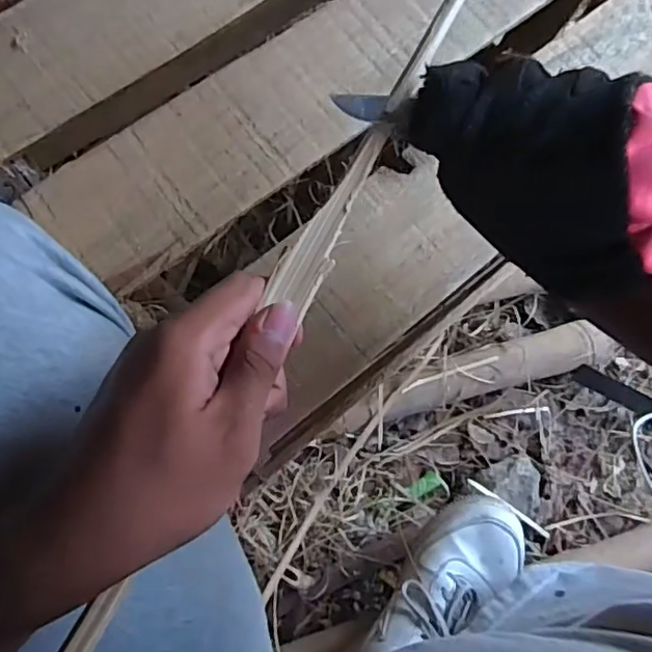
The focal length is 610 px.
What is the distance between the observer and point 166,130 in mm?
383

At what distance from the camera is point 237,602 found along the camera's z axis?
41.5 centimetres

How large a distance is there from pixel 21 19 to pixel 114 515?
13.53 inches

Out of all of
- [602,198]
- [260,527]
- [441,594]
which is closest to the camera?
[602,198]

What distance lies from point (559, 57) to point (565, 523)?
54.8cm

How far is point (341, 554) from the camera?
74.6 centimetres

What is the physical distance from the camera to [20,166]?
0.38 meters

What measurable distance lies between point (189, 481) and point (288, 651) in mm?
566

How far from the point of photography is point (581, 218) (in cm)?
26.2

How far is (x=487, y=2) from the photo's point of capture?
0.43m

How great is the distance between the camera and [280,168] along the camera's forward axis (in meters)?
0.39

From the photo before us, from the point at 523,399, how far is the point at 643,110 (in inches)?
22.53

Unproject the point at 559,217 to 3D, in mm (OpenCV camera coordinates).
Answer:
(99, -48, 267)

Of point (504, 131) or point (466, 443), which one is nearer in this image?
point (504, 131)

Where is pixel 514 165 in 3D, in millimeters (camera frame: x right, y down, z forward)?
(81, -70, 266)

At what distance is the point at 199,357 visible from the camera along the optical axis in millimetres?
237

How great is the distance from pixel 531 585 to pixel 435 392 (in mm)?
223

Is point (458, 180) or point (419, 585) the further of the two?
point (419, 585)

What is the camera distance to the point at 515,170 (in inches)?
10.51

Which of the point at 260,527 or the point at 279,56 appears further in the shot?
the point at 260,527

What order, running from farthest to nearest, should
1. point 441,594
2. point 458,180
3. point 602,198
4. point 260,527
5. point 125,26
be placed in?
point 260,527 > point 441,594 > point 125,26 > point 458,180 > point 602,198

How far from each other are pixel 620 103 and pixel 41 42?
350 mm

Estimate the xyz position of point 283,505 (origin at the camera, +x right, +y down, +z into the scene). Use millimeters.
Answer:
(-52, 206, 735)
